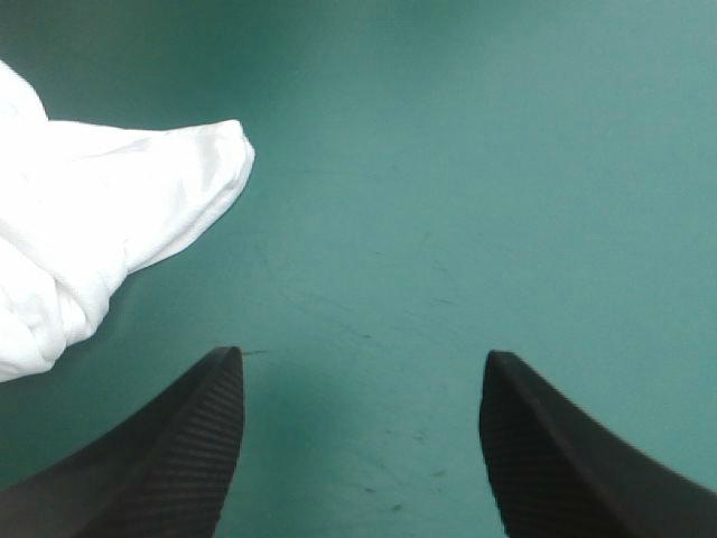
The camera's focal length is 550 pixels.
I need to line up with the smooth teal-green table cover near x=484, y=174. How far sideways?
(A) 9.0 cm to the right (B) 9.0 cm to the left
A
Does the white cloth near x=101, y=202 lie left or right of the jaws?
(A) right (B) left
B
